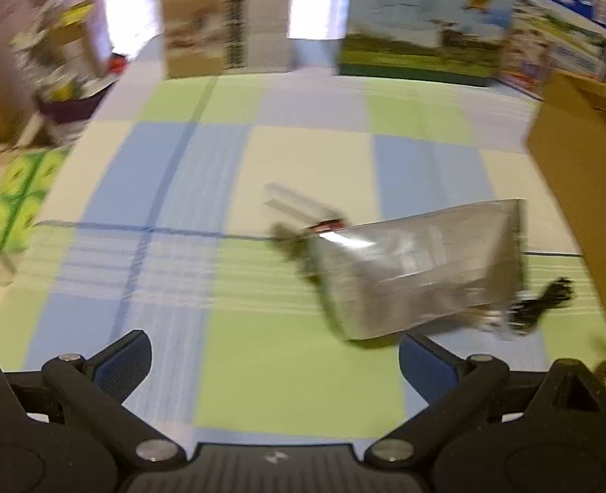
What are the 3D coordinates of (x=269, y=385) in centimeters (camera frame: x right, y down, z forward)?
(-2.3, 10.0, 27.5)

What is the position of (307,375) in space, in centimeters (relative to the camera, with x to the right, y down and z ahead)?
(0.4, 9.4, 28.4)

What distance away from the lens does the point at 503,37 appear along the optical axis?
52.1 cm

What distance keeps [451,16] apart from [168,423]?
607mm

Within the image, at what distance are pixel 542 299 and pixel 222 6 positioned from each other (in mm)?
502

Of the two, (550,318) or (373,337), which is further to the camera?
(550,318)

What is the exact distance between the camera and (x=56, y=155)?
674 mm

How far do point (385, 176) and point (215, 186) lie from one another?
0.595 feet

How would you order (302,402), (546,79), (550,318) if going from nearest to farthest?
1. (302,402)
2. (550,318)
3. (546,79)

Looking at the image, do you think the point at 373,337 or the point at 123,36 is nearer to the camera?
the point at 373,337

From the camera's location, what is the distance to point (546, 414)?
0.213 ft

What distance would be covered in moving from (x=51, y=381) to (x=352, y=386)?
0.775ft

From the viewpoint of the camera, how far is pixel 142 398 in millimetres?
257

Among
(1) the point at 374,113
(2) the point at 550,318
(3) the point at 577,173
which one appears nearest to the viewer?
(2) the point at 550,318

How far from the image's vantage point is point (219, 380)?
274 mm

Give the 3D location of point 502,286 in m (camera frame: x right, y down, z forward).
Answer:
(0.163, 0.033, 0.299)

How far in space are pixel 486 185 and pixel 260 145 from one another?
0.268 m

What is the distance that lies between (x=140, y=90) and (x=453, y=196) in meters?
0.429

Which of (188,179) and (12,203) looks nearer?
(188,179)

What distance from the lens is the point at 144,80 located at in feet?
1.692

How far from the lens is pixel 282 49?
0.523 m

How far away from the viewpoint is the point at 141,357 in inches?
4.85

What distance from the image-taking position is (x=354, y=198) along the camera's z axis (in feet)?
1.324
